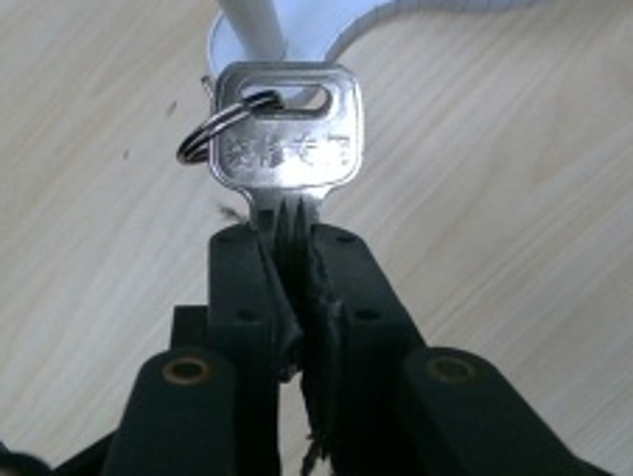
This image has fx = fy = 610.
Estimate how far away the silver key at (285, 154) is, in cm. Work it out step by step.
Real span ≈ 3.5 cm
Endpoints: (285, 63), (285, 239)
Apparent span = 239 - 63 = 176 px
Distance from the camera = focal length × real span / apparent span = 610 × 3.5 / 176 = 12.1 cm
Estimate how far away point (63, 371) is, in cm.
32.5
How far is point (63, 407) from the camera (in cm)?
32.4
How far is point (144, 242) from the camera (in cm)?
31.8
